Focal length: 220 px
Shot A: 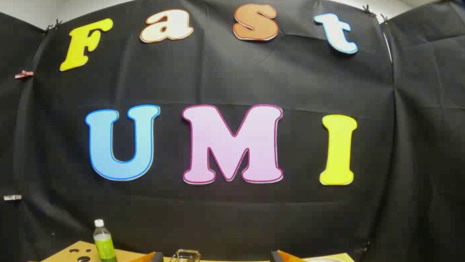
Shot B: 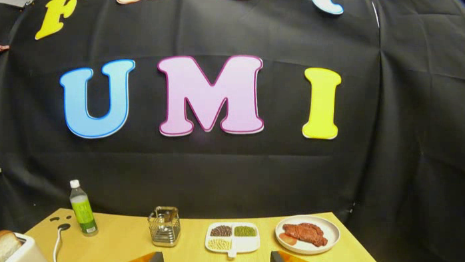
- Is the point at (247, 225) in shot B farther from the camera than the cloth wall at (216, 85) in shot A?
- No.
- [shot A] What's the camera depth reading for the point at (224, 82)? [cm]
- Approx. 81.9 cm.
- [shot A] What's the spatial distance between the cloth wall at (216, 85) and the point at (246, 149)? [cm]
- Approx. 29.9 cm.
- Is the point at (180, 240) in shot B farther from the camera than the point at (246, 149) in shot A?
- No.
